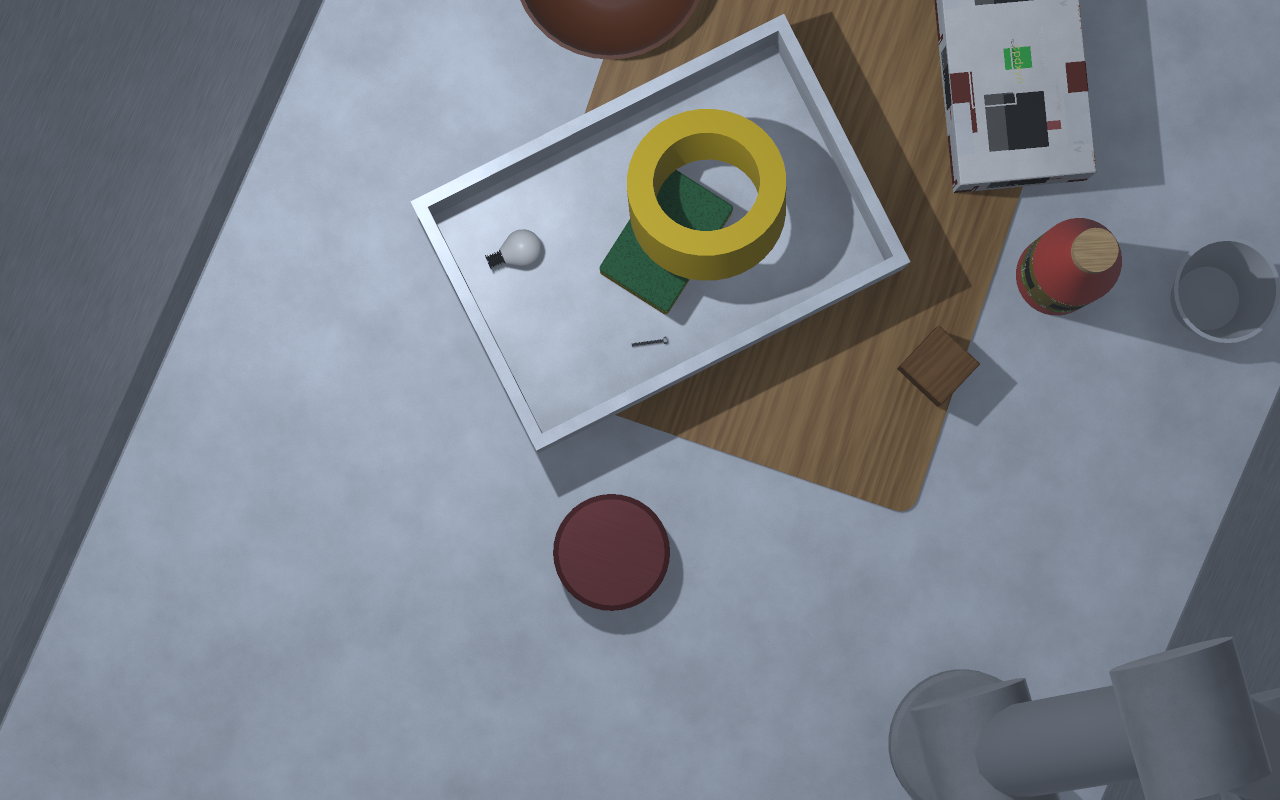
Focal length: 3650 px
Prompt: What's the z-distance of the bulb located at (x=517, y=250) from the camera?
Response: ~266 centimeters

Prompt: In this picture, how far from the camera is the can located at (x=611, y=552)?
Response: ~265 centimeters

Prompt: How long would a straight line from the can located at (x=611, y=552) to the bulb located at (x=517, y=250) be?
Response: ~23 centimeters

